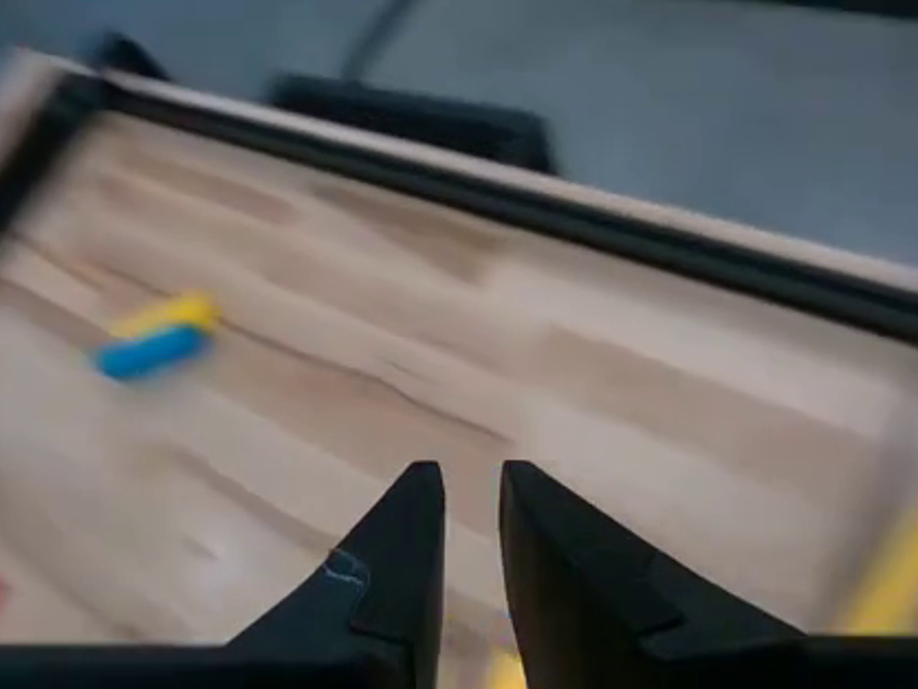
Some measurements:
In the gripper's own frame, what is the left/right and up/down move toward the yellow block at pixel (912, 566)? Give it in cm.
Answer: Move 19.6 cm right and 12.4 cm down.
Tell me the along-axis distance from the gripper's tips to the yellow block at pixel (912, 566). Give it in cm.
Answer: 15.4 cm in the pointing direction.
